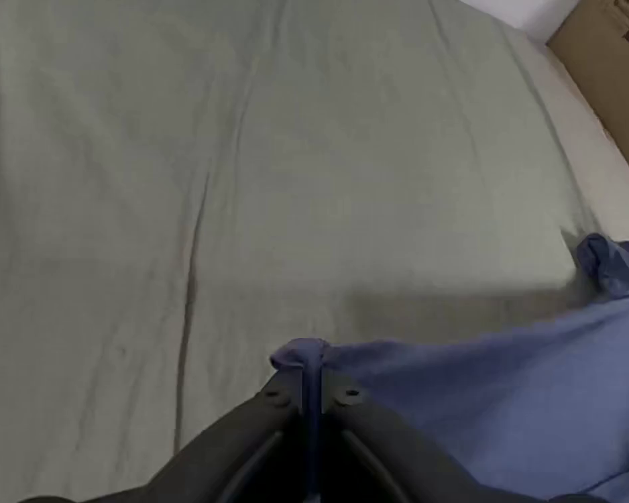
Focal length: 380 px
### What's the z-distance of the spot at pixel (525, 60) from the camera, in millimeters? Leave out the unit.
690

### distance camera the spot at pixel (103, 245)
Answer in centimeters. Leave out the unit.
23.1

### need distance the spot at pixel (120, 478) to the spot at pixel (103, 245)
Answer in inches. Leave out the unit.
5.8

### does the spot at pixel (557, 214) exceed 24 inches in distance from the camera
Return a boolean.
False

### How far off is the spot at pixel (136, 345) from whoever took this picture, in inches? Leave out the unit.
8.4

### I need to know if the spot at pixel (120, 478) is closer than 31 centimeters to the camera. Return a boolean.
True

